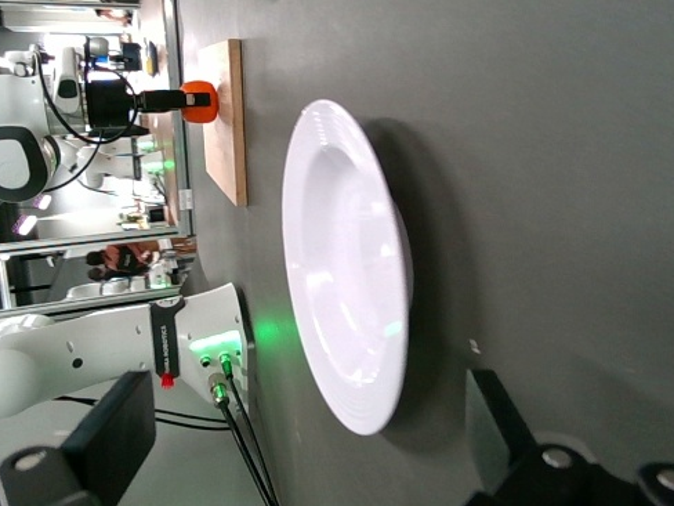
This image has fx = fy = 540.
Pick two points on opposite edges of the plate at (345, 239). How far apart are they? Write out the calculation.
Physical size ≈ 20.5 cm
Edges: (322, 100), (374, 433)
Size in the image = sqrt((374 - 322)^2 + (433 - 100)^2) = 337 px
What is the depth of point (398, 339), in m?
0.268
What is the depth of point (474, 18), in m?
0.247
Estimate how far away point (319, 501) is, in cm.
54.8
